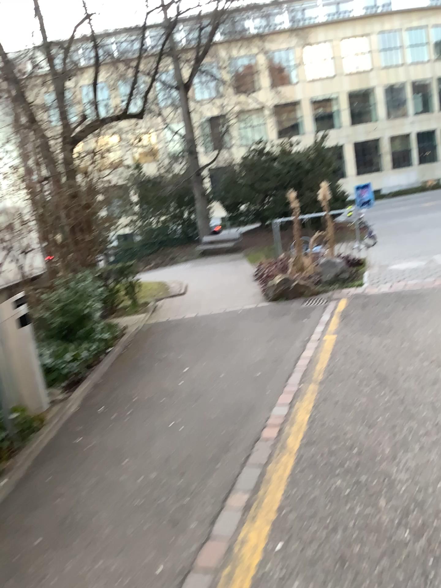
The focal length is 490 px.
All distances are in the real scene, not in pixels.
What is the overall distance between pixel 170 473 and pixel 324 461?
94 cm

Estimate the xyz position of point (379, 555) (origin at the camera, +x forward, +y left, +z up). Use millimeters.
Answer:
(2018, -661, -1112)

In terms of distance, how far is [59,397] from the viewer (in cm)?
444

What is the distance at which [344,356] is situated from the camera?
4.65 metres

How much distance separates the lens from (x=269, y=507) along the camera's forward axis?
2492mm

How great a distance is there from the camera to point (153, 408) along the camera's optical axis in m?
4.11

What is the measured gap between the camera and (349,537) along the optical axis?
2.16 m

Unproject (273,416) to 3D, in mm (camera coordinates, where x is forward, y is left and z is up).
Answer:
(3607, -399, -950)

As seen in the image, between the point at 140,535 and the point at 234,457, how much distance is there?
2.75 feet

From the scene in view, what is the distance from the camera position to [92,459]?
333 centimetres

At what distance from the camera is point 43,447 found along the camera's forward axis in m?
3.60

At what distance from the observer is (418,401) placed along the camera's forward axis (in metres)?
3.41

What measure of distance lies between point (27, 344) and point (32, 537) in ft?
6.46

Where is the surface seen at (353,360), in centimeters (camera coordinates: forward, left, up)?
(447, -123, -67)

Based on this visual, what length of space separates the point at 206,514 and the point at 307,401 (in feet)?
4.80

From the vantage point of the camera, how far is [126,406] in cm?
427
